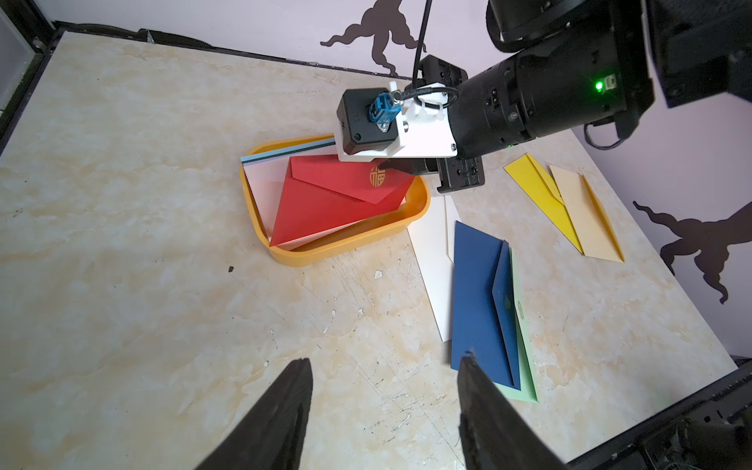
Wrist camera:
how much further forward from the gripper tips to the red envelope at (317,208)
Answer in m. about 0.226 meters
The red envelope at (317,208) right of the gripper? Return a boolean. false
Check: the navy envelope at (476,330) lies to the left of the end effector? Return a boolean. false
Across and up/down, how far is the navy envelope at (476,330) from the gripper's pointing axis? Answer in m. 0.139 meters right and 0.206 meters down
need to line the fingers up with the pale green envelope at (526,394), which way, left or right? right
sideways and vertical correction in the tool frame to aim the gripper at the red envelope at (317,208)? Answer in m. 0.073 meters left and 0.037 meters down
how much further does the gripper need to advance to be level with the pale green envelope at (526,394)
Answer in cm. about 15.9 centimeters
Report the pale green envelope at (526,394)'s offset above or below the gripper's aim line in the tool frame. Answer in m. 0.266 meters down
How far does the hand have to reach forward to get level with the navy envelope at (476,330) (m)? about 0.208 meters
